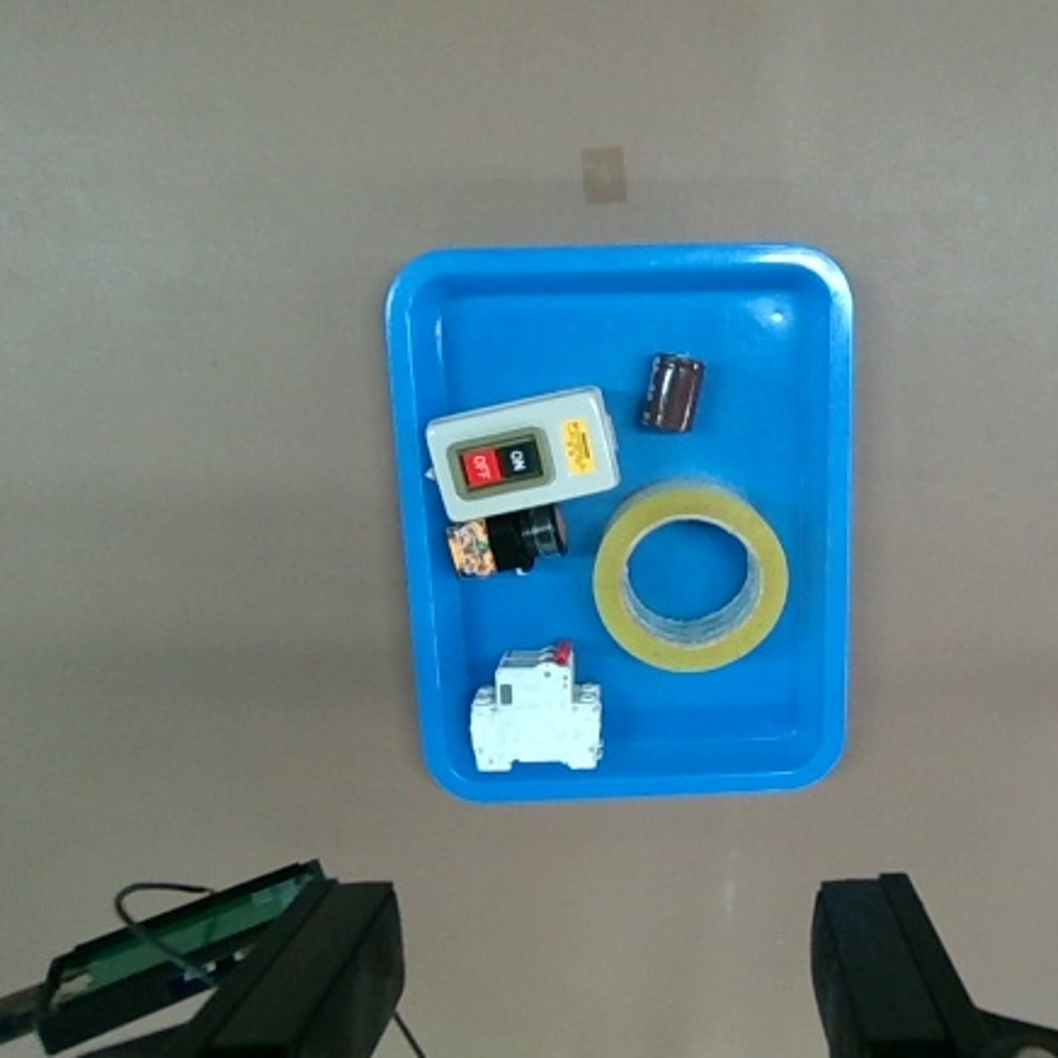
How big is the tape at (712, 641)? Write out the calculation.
True size: about 11.1 cm
Edge pixels: (595, 577), (787, 577)
Size in the image = 787 - 595 = 192 px
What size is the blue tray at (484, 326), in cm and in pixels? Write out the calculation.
True size: about 32.9 cm
Edge pixels: (616, 249), (635, 795)
Size in the image = sqrt((635 - 616)^2 + (795 - 249)^2) = 546 px
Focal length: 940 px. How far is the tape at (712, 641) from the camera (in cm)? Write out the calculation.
Distance = focal length * true size / size in the image = 940 * 11.1 / 192 = 54.3 cm
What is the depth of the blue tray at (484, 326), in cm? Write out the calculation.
Distance = focal length * true size / size in the image = 940 * 32.9 / 546 = 56.6 cm
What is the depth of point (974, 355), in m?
0.569
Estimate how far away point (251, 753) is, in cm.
60.9
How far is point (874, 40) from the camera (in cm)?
52.5
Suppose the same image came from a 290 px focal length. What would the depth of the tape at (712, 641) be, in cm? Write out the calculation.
Distance = focal length * true size / size in the image = 290 * 11.1 / 192 = 16.8 cm
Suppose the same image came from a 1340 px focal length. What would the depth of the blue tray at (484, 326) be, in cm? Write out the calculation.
Distance = focal length * true size / size in the image = 1340 * 32.9 / 546 = 80.7 cm
